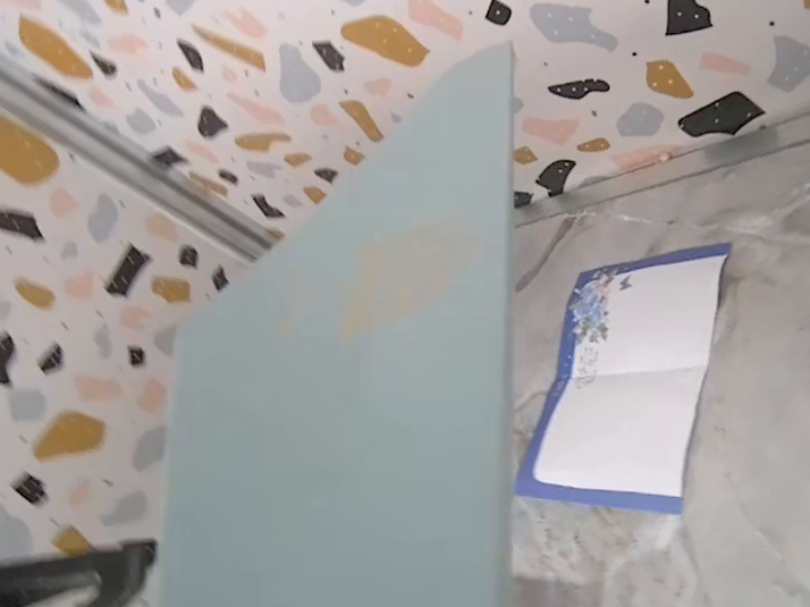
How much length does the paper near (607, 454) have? ~6.4 in
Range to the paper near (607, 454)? ~18.8 in
